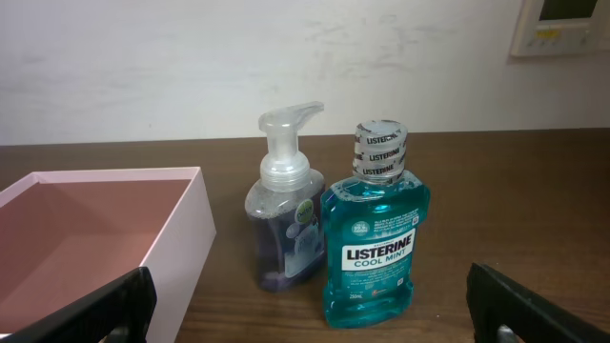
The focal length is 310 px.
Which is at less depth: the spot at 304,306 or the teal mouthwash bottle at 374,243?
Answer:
teal mouthwash bottle at 374,243
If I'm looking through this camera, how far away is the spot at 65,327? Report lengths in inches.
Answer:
2.4
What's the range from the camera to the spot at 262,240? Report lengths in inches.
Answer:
10.5
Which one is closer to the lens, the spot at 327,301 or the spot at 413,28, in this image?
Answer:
spot at 327,301
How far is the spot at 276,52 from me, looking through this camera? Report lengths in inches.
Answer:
21.7
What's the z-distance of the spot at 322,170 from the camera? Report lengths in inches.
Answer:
19.8
